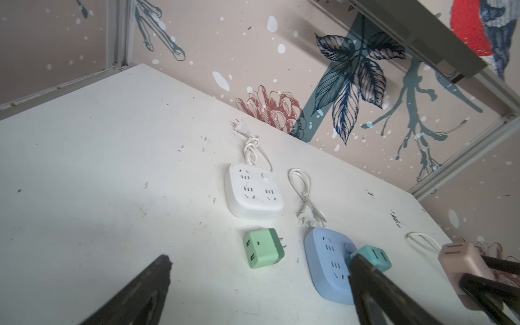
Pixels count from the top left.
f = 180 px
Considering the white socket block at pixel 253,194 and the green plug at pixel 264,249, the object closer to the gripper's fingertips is the green plug.
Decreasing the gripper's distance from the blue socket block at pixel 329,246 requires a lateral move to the right.
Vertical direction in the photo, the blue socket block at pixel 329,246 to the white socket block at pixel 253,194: up.
